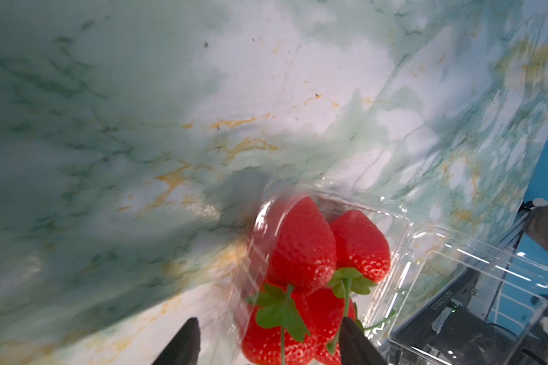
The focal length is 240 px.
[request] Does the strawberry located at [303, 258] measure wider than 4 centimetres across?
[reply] No
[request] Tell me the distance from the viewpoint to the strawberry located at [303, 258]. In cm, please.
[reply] The depth is 10.8 centimetres.
